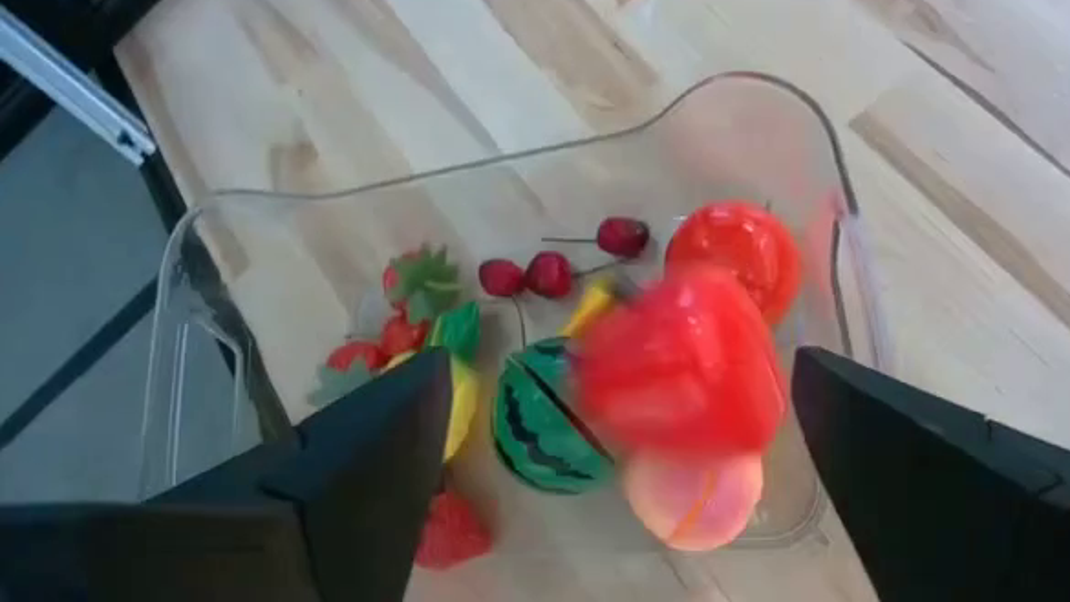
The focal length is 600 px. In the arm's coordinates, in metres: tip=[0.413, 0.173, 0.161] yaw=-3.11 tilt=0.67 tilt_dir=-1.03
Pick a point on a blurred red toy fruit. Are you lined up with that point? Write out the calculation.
Blurred red toy fruit: pixel (675, 368)
Spot straight below the gripper: (714, 382)
Error right in the image: about -0.011 m
Error up in the image: about 0.004 m
Image right, in the arm's axes = (cos(yaw), sin(yaw)) = (cos(-3.11), sin(-3.11)) = (-1.000, -0.032)
Image up, in the arm's axes = (-sin(yaw), cos(yaw)) = (0.032, -1.000)
Move = error right * image right + error up * image up = -0.011 * (-1.000, -0.032) + 0.004 * (0.032, -1.000) = (0.011, -0.004) m
Target = tip + move = (0.413, 0.173) + (0.011, -0.004) = (0.424, 0.169) m
Length of the move = sqrt(0.011^2 + (-0.004)^2) = 0.012 m
Lined up (within 0.02 m)? 0.012 < 0.02, so yes
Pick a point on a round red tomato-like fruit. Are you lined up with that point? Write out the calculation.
Round red tomato-like fruit: pixel (739, 257)
Spot straight below the gripper: (714, 382)
Error right in the image: about 0.007 m
Error up in the image: about 0.048 m
Image right, in the arm's axes = (cos(yaw), sin(yaw)) = (cos(-3.11), sin(-3.11)) = (-1.000, -0.032)
Image up, in the arm's axes = (-sin(yaw), cos(yaw)) = (0.032, -1.000)
Move = error right * image right + error up * image up = 0.007 * (-1.000, -0.032) + 0.048 * (0.032, -1.000) = (-0.005, -0.048) m
Target = tip + move = (0.413, 0.173) + (-0.005, -0.048) = (0.408, 0.125) m
Length of the move = sqrt((-0.005)^2 + (-0.048)^2) = 0.048 m
Lined up (within 0.02 m)? 0.048 >= 0.02, so no
